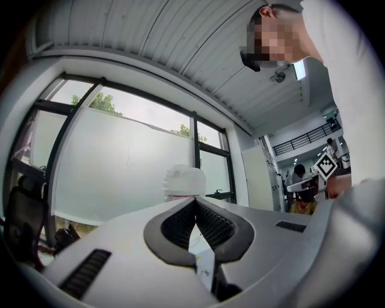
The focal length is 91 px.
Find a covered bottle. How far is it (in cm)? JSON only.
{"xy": [183, 183], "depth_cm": 45.8}
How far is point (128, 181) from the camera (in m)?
0.784
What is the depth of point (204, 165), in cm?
140.5
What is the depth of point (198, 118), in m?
1.754
